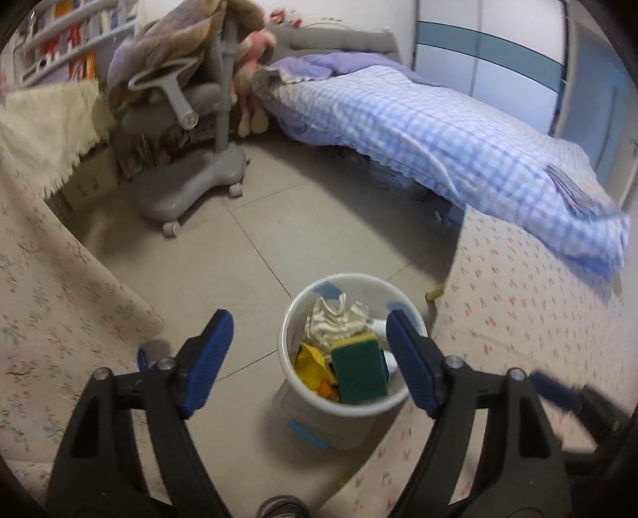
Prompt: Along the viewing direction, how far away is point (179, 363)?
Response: 3 in

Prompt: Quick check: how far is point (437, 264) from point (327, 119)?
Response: 27 in

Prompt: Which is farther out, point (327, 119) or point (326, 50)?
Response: point (326, 50)

